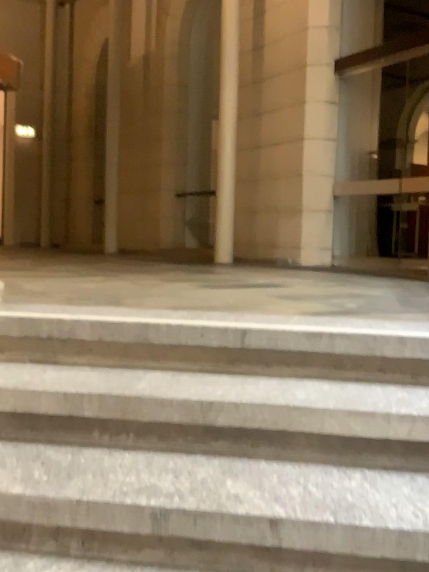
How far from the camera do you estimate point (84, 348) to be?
89.3 inches

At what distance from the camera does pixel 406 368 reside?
211 centimetres

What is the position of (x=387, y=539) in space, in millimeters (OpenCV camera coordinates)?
(351, 515, 1448)

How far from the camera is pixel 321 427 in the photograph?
1848 mm

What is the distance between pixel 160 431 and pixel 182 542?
17.7 inches

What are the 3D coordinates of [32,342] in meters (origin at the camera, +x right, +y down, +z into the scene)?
(-0.59, 0.18, 2.29)

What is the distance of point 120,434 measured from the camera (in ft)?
6.49

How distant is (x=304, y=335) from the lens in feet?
6.91

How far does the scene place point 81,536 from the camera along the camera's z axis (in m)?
1.64

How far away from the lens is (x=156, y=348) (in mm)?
2215

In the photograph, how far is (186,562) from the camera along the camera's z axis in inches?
61.5

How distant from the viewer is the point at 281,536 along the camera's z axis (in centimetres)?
149

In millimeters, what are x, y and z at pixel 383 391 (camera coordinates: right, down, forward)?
(469, 293, 1952)
